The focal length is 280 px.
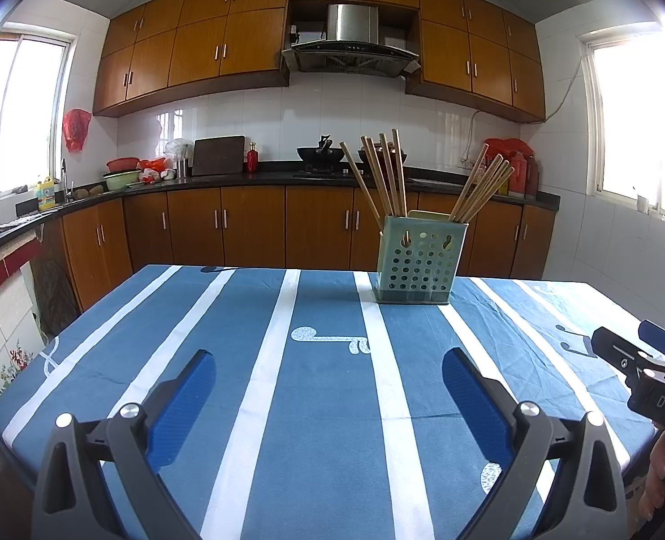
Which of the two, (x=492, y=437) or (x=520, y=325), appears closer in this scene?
(x=492, y=437)

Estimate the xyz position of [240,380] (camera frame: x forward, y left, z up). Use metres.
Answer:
(0.261, 0.096, -0.116)

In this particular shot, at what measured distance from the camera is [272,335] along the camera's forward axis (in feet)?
1.128

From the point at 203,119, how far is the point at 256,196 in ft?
3.422

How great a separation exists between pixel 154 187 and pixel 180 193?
0.745ft

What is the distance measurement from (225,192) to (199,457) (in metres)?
1.509

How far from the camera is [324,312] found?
1.337 ft

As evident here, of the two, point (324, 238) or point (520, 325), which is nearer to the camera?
point (520, 325)

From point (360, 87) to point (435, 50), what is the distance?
65.3 centimetres

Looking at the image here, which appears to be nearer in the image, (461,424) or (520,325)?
(461,424)

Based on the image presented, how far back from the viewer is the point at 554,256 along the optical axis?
1.567 m

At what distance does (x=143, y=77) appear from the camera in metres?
1.286

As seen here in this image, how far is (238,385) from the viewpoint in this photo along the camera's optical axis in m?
0.254

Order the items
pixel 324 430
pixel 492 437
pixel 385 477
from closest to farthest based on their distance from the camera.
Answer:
pixel 492 437 < pixel 385 477 < pixel 324 430

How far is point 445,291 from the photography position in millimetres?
439

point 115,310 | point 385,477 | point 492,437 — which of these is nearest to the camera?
point 492,437

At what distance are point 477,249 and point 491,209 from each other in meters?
0.280

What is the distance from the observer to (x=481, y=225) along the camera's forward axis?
5.147ft

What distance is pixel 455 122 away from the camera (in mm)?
1841

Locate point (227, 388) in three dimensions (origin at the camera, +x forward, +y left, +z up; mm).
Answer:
(247, 106, -120)

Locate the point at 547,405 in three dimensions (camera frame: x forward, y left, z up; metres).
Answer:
(0.214, -0.247, -0.153)

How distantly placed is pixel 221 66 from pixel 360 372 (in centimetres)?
195.2

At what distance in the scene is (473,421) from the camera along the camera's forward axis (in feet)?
0.258
